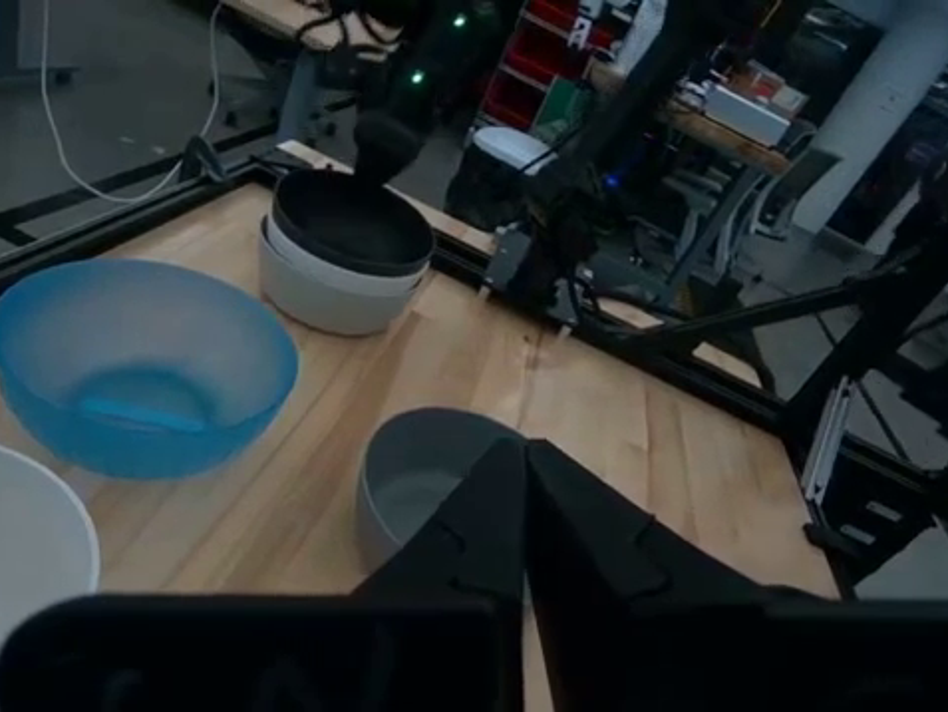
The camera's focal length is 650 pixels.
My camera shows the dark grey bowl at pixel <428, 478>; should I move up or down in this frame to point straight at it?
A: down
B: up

A: down

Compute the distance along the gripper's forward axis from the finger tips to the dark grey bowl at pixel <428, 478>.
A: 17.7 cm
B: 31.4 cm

B: 31.4 cm

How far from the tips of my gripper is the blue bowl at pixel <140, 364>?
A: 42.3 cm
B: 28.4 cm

A: 42.3 cm

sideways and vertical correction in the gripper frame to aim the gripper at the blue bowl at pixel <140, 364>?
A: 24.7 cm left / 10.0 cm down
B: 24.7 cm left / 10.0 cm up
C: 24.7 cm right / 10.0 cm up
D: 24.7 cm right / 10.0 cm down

A: 24.7 cm left / 10.0 cm down

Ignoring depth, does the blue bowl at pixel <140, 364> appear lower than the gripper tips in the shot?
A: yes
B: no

B: no

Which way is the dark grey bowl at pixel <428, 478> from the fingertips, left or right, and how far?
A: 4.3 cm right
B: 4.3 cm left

B: 4.3 cm left

